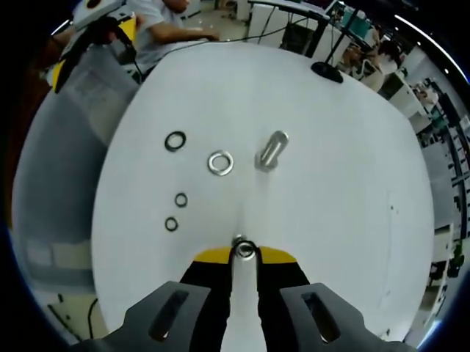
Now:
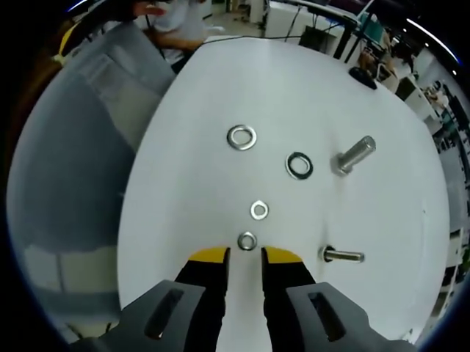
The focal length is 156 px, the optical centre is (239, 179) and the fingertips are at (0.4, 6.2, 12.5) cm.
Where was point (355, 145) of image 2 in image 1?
[270, 140]
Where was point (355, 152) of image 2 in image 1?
[272, 147]
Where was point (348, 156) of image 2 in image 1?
[267, 151]
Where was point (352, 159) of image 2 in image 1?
[271, 154]
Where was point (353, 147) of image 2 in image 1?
[269, 142]
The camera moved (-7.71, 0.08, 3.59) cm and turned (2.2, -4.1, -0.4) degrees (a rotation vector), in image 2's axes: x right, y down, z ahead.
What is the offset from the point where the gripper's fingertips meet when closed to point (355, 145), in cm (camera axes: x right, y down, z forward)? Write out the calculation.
Match in image 1: (270, 140)
Lens distortion: too large to triangulate
Estimated depth ≈ 13.2 cm
Right of the camera ≈ 12.5 cm
Down from the camera ≈ -3.7 cm
Offset = (right, down, depth) − fingertips = (12.5, -3.7, 13.2) − (0.4, 6.2, 12.5) = (12.1, -9.9, 0.7) cm
Is that point where the fingertips would close? no
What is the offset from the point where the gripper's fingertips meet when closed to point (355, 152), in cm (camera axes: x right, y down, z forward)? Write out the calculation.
Match in image 1: (272, 147)
Lens distortion: too large to triangulate
Estimated depth ≈ 13.2 cm
Right of the camera ≈ 12.4 cm
Down from the camera ≈ -2.9 cm
Offset = (right, down, depth) − fingertips = (12.4, -2.9, 13.2) − (0.4, 6.2, 12.5) = (12.0, -9.1, 0.7) cm
Is that point where the fingertips would close? no
